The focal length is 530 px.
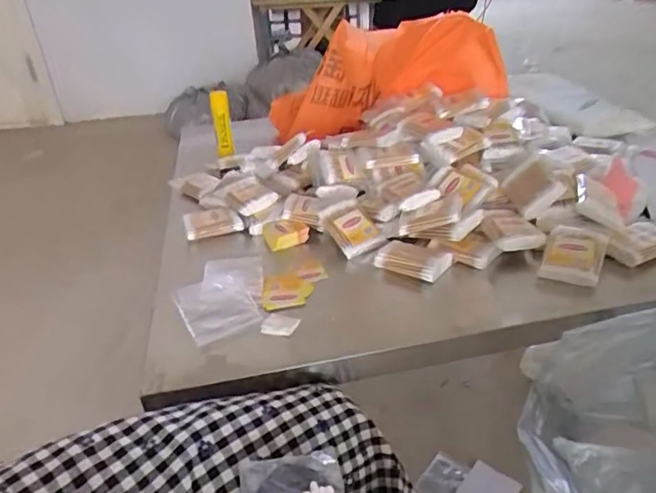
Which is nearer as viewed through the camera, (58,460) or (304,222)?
(58,460)

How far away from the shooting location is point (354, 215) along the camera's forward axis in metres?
0.645

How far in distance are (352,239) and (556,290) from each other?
0.230 meters

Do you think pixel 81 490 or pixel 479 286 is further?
pixel 479 286

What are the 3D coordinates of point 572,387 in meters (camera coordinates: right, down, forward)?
(0.185, 0.106, 0.397)

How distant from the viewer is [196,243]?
26.84 inches

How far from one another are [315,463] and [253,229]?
38.9cm

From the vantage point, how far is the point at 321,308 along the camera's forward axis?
1.816ft

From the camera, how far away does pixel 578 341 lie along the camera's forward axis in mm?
403

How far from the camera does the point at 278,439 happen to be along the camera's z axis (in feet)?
1.281

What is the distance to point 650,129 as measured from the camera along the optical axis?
0.897m

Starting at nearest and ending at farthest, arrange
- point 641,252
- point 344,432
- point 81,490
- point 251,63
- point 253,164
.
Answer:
point 81,490 → point 344,432 → point 641,252 → point 253,164 → point 251,63

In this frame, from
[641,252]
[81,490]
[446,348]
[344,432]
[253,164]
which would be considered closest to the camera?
[81,490]

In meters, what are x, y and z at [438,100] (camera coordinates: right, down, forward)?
(0.159, -0.211, 0.765)

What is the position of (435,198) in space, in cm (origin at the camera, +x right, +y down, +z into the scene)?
(13.1, -5.9, 64.6)

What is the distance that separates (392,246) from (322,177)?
161mm

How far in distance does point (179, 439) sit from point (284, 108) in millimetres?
805

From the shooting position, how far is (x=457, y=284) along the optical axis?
0.585 m

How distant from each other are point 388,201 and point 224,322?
0.845 feet

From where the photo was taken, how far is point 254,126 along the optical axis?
1119 mm

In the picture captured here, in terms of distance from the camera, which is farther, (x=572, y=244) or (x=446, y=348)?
(x=572, y=244)

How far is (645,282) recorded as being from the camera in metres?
0.567

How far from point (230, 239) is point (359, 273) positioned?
19.0 cm
